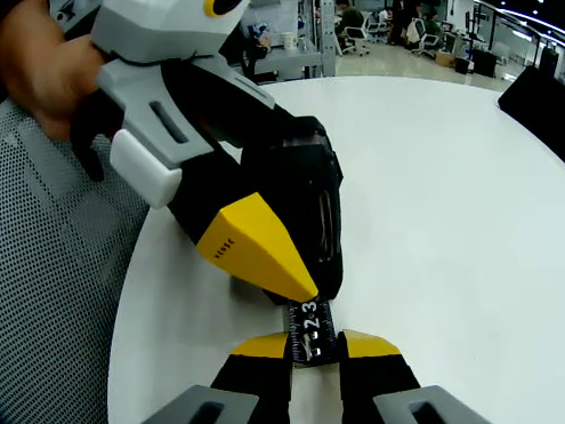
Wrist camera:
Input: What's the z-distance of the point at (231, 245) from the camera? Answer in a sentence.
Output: The range from the camera to the point at (231, 245) is 90 millimetres.
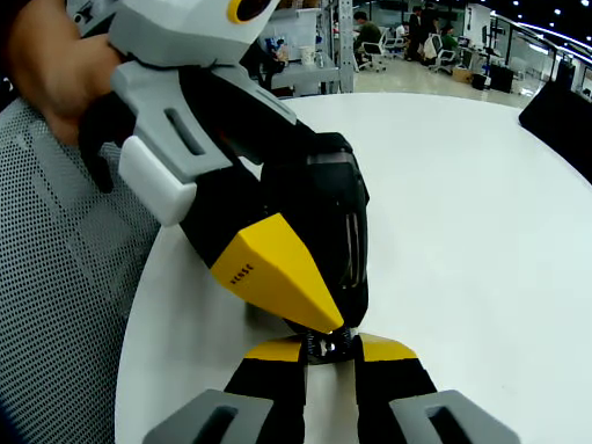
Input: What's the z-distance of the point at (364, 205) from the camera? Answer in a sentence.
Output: The range from the camera to the point at (364, 205) is 95 millimetres.
